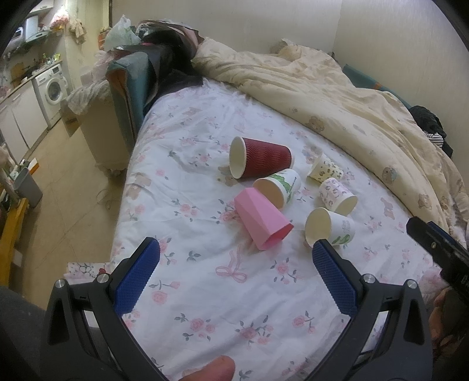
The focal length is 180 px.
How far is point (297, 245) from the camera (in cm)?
29.6
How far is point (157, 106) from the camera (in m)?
0.51
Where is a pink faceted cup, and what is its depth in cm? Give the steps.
Location: (261, 221)
Edges: (246, 230), (273, 204)
Apparent size = √((273 - 246)² + (230 - 204)²) = 37 px
Physical size ≈ 5.8 cm
Distance from the camera = focal length · physical size / apparent size = 180 · 5.8 / 37 = 28.2 cm
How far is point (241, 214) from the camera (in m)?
0.30
